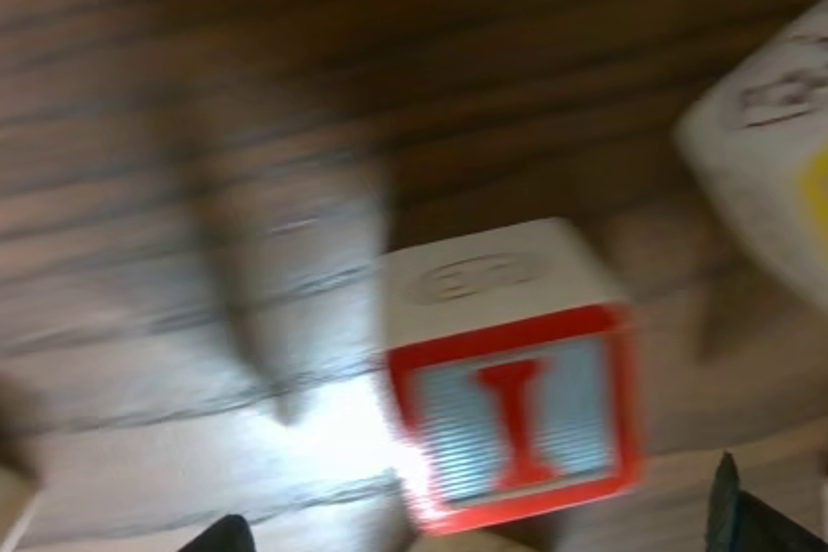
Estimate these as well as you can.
Operator: Ignore everything else; how wide is the block at pixel column 505, row 310, in meters? Roughly is fine. Return JSON.
Robot: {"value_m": 0.03}
Operator: What's the z-distance of the block at pixel column 505, row 310 from the camera, in meters? Roughly is fine. Return JSON.
Robot: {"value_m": 0.08}
Operator: What is the length of the block at pixel column 505, row 310 at its widest or tallest, whichever is longer, in meters? Roughly is fine. Return JSON.
Robot: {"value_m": 0.04}
